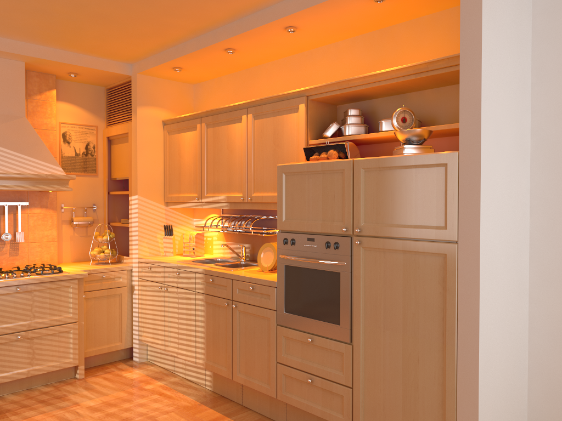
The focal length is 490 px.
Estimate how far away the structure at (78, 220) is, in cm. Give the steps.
Edges: (61, 208), (95, 208)
True size: about 33.0 cm
Size in pixels = 95 - 61 = 34 px
Distance from the camera = focal length * true size / size in pixels = 490 * 33.0 / 34 = 475.6 cm
